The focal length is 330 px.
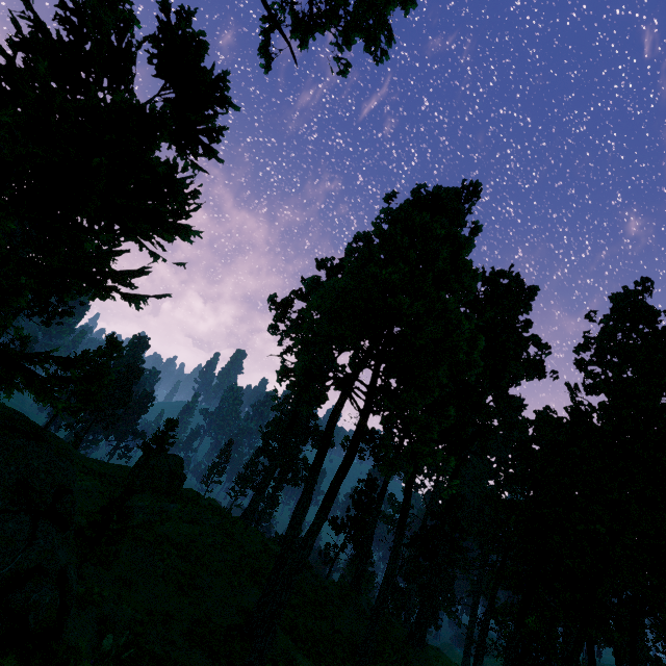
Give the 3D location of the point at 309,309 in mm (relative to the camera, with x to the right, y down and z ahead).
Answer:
(-1005, -1005, 14297)

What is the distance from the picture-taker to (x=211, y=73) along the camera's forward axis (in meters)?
9.84

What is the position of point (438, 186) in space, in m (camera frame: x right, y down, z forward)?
(8.46, -11.71, 26.67)

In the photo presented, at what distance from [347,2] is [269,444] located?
6583 centimetres

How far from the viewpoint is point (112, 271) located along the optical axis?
9508 millimetres

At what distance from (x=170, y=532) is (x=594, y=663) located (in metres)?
28.7

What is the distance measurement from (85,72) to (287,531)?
1861 centimetres

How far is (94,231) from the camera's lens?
707 centimetres

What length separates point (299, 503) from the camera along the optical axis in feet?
56.4

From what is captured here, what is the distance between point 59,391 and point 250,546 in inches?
826

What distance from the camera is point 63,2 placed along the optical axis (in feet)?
22.9

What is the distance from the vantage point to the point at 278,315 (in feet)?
111

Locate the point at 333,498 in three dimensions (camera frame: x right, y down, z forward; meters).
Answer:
(0.02, 6.90, 13.84)

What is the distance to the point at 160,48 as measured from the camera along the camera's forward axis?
9664 millimetres

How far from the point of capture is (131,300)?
9.73 metres

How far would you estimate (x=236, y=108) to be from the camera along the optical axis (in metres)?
10.4

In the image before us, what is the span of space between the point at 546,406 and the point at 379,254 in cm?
4725
